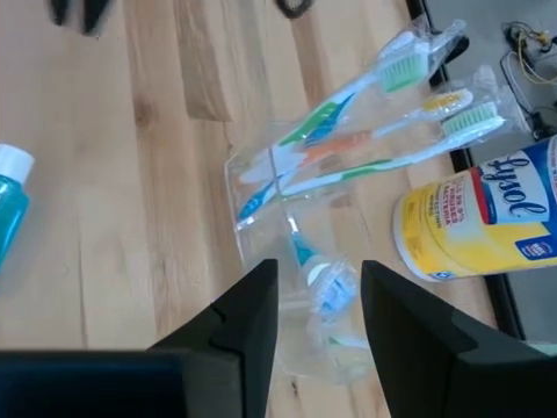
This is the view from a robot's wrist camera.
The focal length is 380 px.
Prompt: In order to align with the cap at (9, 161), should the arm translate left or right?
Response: Left

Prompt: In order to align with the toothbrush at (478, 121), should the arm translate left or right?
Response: Right

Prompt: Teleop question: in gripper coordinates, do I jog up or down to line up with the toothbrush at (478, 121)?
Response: Up

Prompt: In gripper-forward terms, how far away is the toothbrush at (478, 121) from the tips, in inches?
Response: 4.7 inches

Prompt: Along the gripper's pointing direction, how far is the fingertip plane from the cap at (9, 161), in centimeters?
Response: 12.5 centimeters

